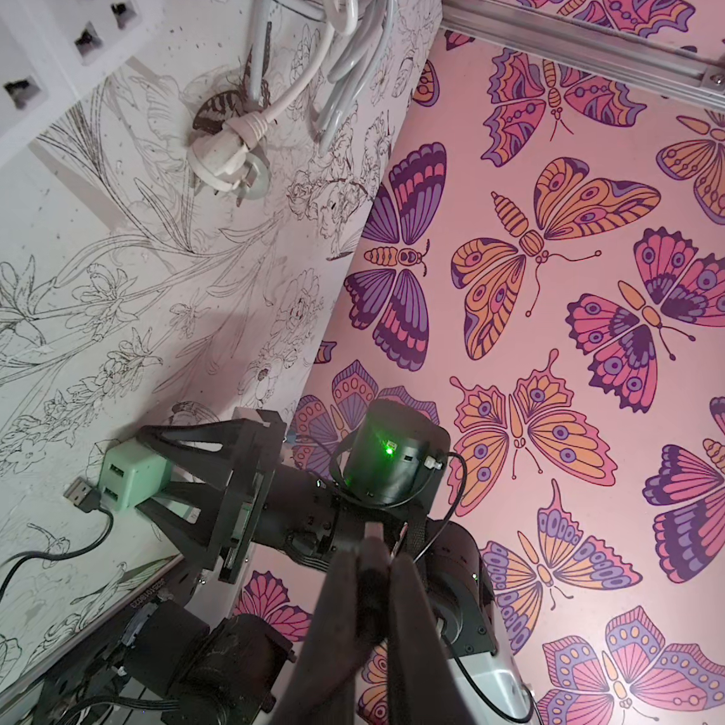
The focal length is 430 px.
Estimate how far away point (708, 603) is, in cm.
59.2
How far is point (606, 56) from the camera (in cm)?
58.8
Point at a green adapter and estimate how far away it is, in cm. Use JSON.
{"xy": [130, 475], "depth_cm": 29.2}
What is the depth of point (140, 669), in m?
0.387
